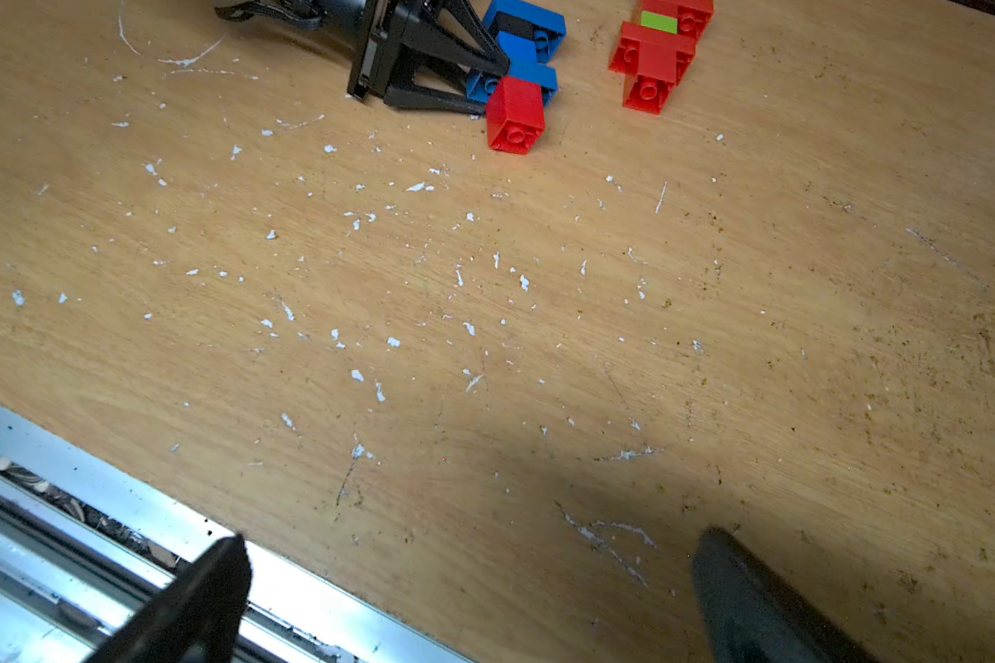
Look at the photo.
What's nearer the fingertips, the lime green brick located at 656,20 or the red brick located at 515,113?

red brick

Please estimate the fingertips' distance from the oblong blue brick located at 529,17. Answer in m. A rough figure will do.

0.39

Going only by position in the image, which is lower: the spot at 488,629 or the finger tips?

the spot at 488,629

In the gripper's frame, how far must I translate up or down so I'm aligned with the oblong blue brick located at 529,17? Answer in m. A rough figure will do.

up 0.11

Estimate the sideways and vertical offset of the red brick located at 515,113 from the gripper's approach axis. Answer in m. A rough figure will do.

right 0.04, up 0.05

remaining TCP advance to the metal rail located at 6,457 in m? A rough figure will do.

0.13

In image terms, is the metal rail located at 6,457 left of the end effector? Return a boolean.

true

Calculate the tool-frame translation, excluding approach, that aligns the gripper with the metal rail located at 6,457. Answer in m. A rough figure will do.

left 0.26, down 0.11

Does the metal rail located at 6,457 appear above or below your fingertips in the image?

above

